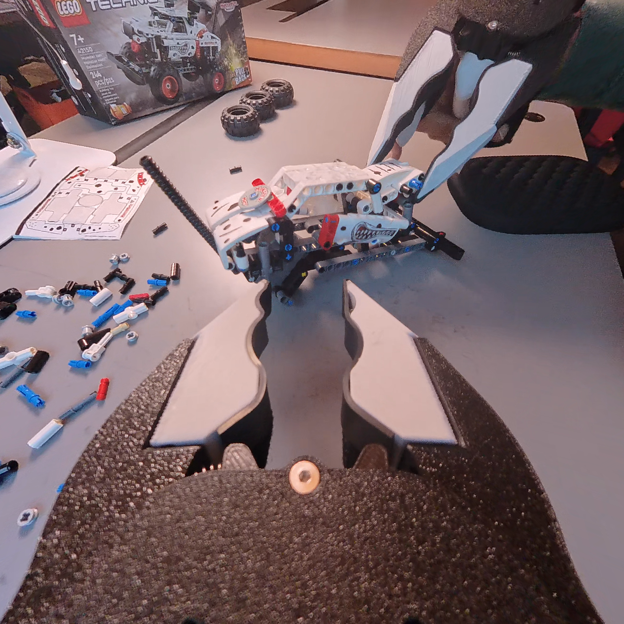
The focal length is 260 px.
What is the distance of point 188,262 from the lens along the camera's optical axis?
254mm

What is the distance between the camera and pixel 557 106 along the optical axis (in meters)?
0.449

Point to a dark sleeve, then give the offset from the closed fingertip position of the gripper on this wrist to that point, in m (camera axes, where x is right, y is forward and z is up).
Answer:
(540, 192), offset (0.247, 0.131, 0.115)

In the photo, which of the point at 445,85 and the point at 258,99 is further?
the point at 258,99

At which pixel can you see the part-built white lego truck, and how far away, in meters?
(310, 216), 0.178 meters

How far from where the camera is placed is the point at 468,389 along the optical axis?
0.076 meters

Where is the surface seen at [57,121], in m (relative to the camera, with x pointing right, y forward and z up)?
(-1.457, 1.500, 1.090)

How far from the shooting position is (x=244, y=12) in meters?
0.681

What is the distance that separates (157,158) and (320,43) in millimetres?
447

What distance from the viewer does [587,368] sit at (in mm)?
196

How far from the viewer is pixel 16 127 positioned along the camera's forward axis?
321mm

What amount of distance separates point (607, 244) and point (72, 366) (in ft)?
1.626

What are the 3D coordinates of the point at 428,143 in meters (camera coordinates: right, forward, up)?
(0.170, 0.381, 0.246)

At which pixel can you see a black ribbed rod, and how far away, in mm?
(175, 196), 149 mm

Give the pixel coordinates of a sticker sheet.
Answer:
(87,206)

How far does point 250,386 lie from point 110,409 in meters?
0.164

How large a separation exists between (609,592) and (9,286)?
46.4 centimetres

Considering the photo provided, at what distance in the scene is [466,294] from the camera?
9.19 inches

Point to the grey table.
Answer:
(473, 337)

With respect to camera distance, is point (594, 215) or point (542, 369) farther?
point (594, 215)

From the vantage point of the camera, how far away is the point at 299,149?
0.371 meters

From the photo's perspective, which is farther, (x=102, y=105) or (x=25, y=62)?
(x=25, y=62)
